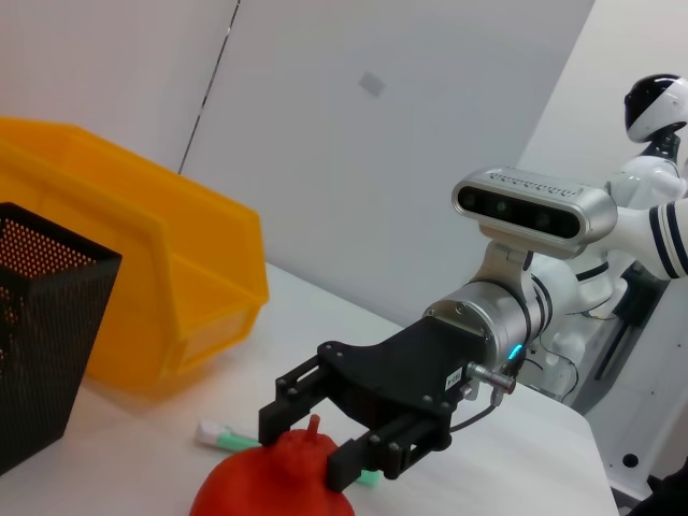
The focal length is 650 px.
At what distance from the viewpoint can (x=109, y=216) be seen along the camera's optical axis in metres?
0.39

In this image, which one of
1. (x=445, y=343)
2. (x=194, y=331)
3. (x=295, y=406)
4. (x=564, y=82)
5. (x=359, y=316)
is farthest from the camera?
(x=564, y=82)

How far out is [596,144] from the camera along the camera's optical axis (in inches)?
91.30

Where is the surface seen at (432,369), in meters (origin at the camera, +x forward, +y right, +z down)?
(0.336, 0.049, 0.056)

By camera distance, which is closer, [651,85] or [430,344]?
[430,344]

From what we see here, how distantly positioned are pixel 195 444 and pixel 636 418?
180.9 centimetres

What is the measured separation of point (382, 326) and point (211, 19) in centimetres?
41.7

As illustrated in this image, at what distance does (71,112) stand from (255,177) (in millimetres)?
268

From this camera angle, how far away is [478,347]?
0.36 m

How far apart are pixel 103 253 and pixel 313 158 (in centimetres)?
51.3

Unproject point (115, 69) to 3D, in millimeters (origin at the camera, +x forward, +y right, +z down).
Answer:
(654, -219, -190)

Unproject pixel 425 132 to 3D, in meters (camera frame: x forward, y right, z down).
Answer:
(0.792, 0.107, -0.155)

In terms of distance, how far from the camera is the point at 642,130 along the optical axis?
6.283 ft

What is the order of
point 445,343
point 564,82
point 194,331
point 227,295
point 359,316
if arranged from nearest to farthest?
point 445,343 < point 194,331 < point 227,295 < point 359,316 < point 564,82

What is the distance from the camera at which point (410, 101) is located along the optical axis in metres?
0.79

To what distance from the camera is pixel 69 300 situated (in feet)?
0.99

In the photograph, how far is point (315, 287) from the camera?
819 millimetres

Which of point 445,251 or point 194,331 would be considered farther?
point 445,251

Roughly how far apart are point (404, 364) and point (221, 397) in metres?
0.18

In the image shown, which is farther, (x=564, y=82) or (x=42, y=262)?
(x=564, y=82)

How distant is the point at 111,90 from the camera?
0.66 m

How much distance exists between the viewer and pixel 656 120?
1.89 metres

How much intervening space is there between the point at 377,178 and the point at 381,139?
48mm
